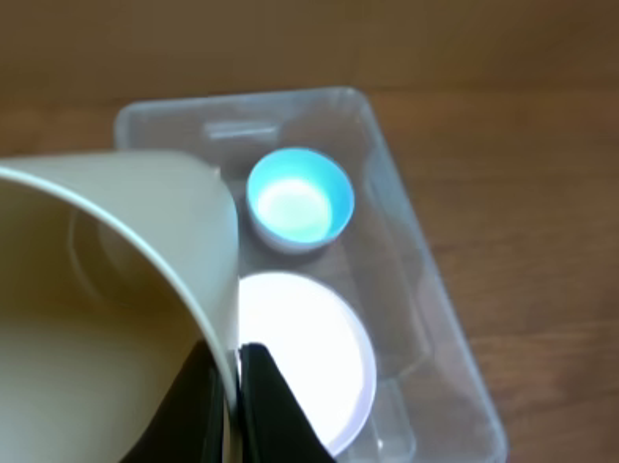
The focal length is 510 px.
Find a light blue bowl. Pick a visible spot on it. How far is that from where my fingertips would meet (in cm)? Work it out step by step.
Where the fingertips would meet: pixel (229, 362), depth ≈ 9.5 cm
Light blue bowl: pixel (301, 197), depth ≈ 61.8 cm
Ahead = object depth - fingertip depth = 61.8 - 9.5 = 52.3 cm
Right of the fingertips ≈ 8.1 cm
Down from the fingertips ≈ -1.4 cm
Total distance = sqrt(ahead^2 + right^2 + down^2) = sqrt(52.3^2 + 8.1^2 + (-1.4)^2) = 52.9 cm
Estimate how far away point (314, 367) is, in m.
0.519
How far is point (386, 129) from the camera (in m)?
0.725
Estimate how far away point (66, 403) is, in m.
0.139
